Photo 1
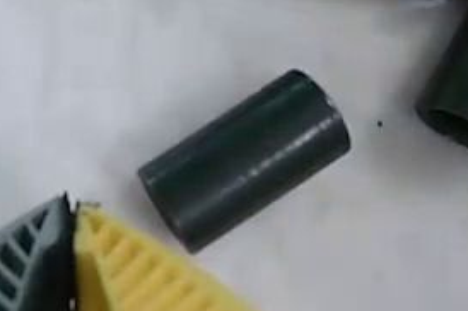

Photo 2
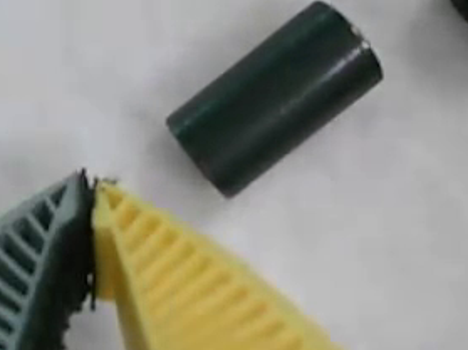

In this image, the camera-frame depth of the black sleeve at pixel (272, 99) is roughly 13.6 centimetres.
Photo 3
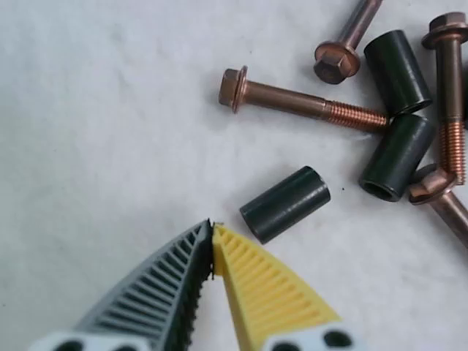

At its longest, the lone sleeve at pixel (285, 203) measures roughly 3.8 centimetres.
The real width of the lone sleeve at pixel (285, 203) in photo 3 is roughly 1.9 centimetres.
